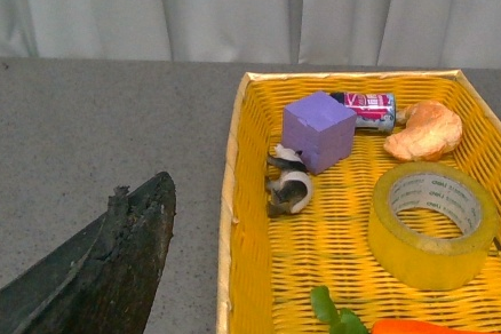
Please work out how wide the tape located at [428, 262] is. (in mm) approx. 101 millimeters
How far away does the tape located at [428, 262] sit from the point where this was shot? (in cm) approx. 36.7 centimeters
